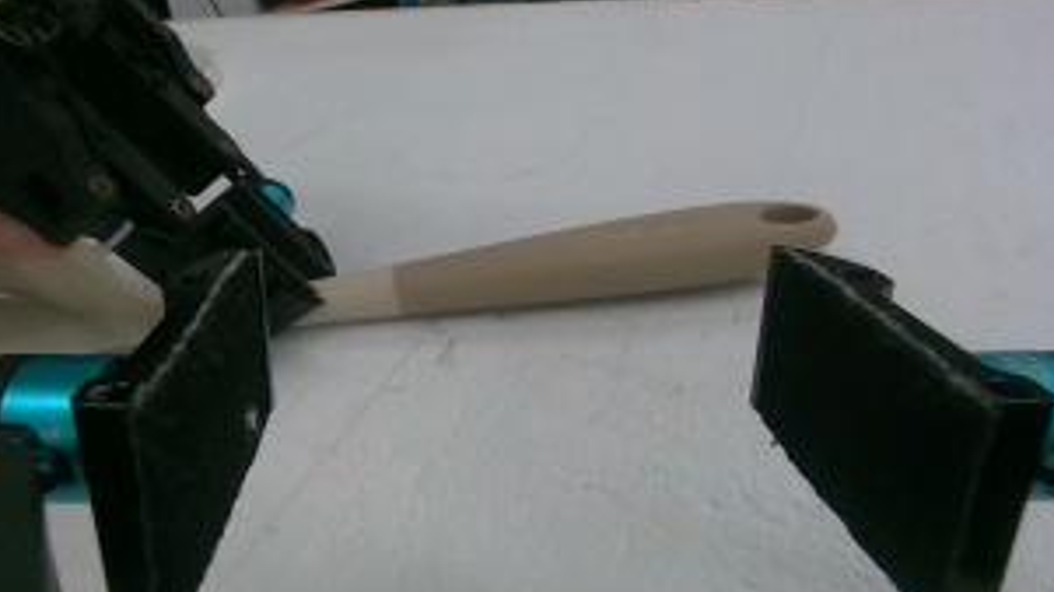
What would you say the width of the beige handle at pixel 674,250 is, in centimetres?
approx. 1.8 centimetres

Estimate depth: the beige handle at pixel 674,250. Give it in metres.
approx. 0.198 metres

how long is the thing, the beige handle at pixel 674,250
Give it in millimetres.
approx. 138 millimetres

